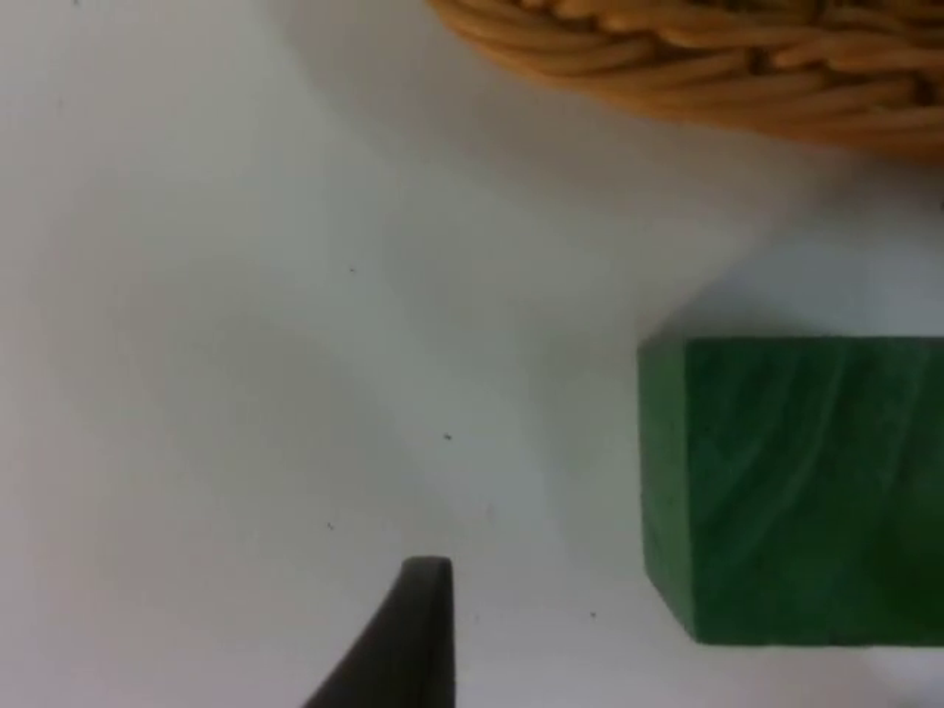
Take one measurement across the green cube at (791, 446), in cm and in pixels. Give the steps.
True span ~ 4.8 cm
Edge pixels: (791, 338), (791, 643)
Span in the image = 643 - 338 = 305 px
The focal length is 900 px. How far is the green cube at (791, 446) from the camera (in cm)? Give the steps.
Depth = focal length * true span / span in the image = 900 * 4.8 / 305 = 14.2 cm
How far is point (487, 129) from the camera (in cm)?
19.8
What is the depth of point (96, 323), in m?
0.201
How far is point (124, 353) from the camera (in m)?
0.201
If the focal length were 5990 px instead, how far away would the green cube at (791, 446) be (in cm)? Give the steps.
Depth = focal length * true span / span in the image = 5990 * 4.8 / 305 = 94.3 cm
